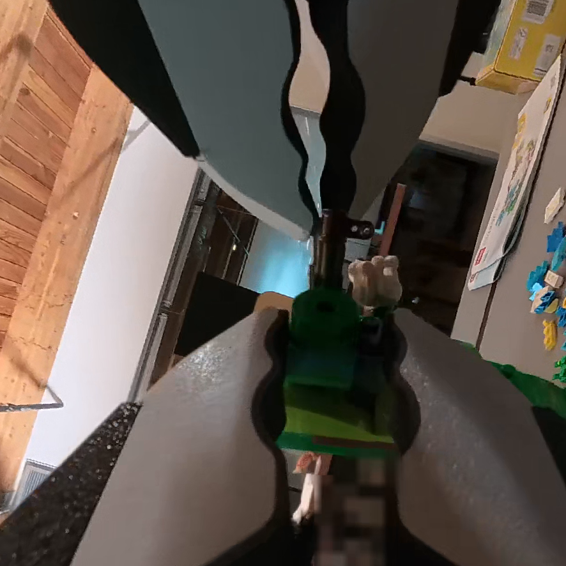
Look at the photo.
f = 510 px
the point at 315,119 range from camera:
439 cm
the point at 517,253 camera depth:
46 cm
nearer to lens (the point at 432,532 / the point at 269,237):
The point at 432,532
nearest pick (the point at 506,25, the point at 50,136):
The point at 506,25
the point at 2,260 depth:
399 cm
range the point at 432,532 to the point at 506,25:
59 cm
